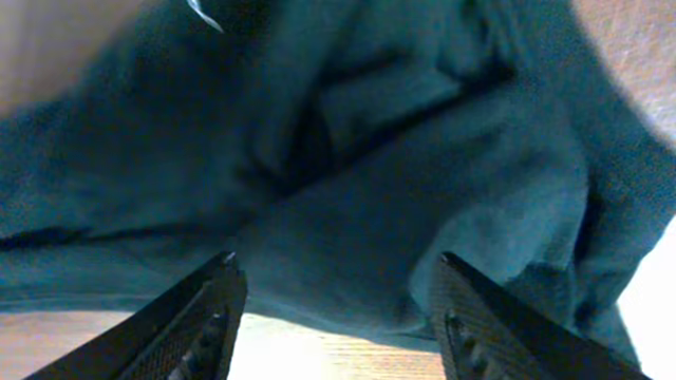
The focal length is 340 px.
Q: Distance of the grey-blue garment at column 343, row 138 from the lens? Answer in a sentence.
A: Measured from the camera, the grey-blue garment is 6.0 inches away.
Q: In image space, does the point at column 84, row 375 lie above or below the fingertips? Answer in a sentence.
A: In the camera image, the point at column 84, row 375 is below the fingertips.
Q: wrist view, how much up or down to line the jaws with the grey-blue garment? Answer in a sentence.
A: In the eye-in-hand camera, the up/down gap between the gripper's aim and the grey-blue garment is 1.1 inches up.
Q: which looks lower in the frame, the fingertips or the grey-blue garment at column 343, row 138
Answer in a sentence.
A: In the frame, the fingertips appear lower than the grey-blue garment at column 343, row 138.
